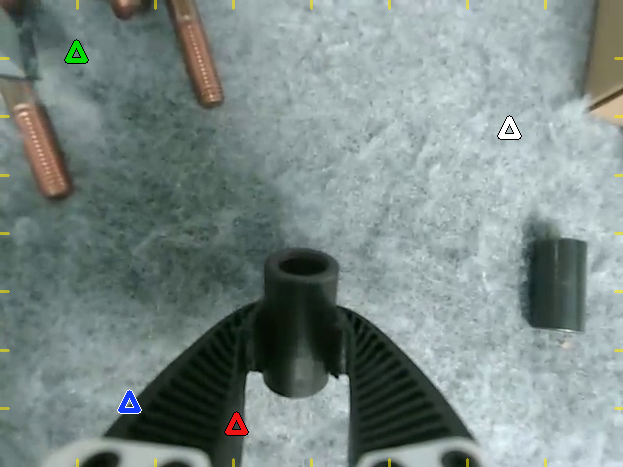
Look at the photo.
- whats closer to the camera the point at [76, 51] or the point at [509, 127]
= point at [76, 51]
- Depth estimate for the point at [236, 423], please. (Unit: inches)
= 3.5
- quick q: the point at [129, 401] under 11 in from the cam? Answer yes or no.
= yes
